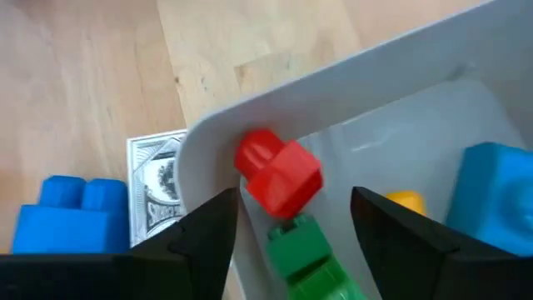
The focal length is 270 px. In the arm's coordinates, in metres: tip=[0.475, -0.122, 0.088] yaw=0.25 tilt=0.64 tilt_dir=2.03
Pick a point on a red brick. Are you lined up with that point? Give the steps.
Red brick: pixel (279, 176)
Spot straight below the gripper: (294, 198)
Gap right in the image ≈ -0.007 m
Gap up in the image ≈ 0.010 m
Image right, in the arm's axes = (cos(yaw), sin(yaw)) = (cos(0.25), sin(0.25)) = (0.969, 0.247)
Image up, in the arm's axes = (-sin(yaw), cos(yaw)) = (-0.247, 0.969)
Move = gap right * image right + gap up * image up = -0.007 * (0.969, 0.247) + 0.010 * (-0.247, 0.969) = (-0.009, 0.008) m
New position = tip + move = (0.475, -0.122) + (-0.009, 0.008) = (0.466, -0.114) m
Distance to move = sqrt((-0.009)^2 + 0.008^2) = 0.012 m
Lined up (within 0.02 m)? 0.012 < 0.02, so yes
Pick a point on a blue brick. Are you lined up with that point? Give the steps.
Blue brick: pixel (495, 187)
Spot straight below the gripper: (294, 198)
Gap right in the image ≈ 0.097 m
Gap up in the image ≈ 0.006 m
Image right, in the arm's axes = (cos(yaw), sin(yaw)) = (cos(0.25), sin(0.25)) = (0.969, 0.247)
Image up, in the arm's axes = (-sin(yaw), cos(yaw)) = (-0.247, 0.969)
Move = gap right * image right + gap up * image up = 0.097 * (0.969, 0.247) + 0.006 * (-0.247, 0.969) = (0.093, 0.030) m
New position = tip + move = (0.475, -0.122) + (0.093, 0.030) = (0.568, -0.092) m
Distance to move = sqrt(0.093^2 + 0.030^2) = 0.098 m
Lined up (within 0.02 m)? 0.098 >= 0.02, so no
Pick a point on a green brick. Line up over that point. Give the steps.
Green brick: pixel (308, 253)
Spot straight below the gripper: (294, 198)
Gap right in the image ≈ 0.005 m
Gap up in the image ≈ -0.025 m
Image right, in the arm's axes = (cos(yaw), sin(yaw)) = (cos(0.25), sin(0.25)) = (0.969, 0.247)
Image up, in the arm's axes = (-sin(yaw), cos(yaw)) = (-0.247, 0.969)
Move = gap right * image right + gap up * image up = 0.005 * (0.969, 0.247) + (-0.025) * (-0.247, 0.969) = (0.011, -0.023) m
New position = tip + move = (0.475, -0.122) + (0.011, -0.023) = (0.486, -0.145) m
Distance to move = sqrt(0.011^2 + (-0.023)^2) = 0.025 m
Lined up before the move (within 0.02 m)? 0.025 >= 0.02, so no
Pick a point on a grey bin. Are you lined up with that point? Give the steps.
Grey bin: pixel (391, 76)
Spot straight below the gripper: (294, 198)
Gap right in the image ≈ 0.051 m
Gap up in the image ≈ 0.063 m
Image right, in the arm's axes = (cos(yaw), sin(yaw)) = (cos(0.25), sin(0.25)) = (0.969, 0.247)
Image up, in the arm's axes = (-sin(yaw), cos(yaw)) = (-0.247, 0.969)
Move = gap right * image right + gap up * image up = 0.051 * (0.969, 0.247) + 0.063 * (-0.247, 0.969) = (0.034, 0.074) m
New position = tip + move = (0.475, -0.122) + (0.034, 0.074) = (0.509, -0.048) m
Distance to move = sqrt(0.034^2 + 0.074^2) = 0.081 m
Lined up (within 0.02 m)? 0.081 >= 0.02, so no
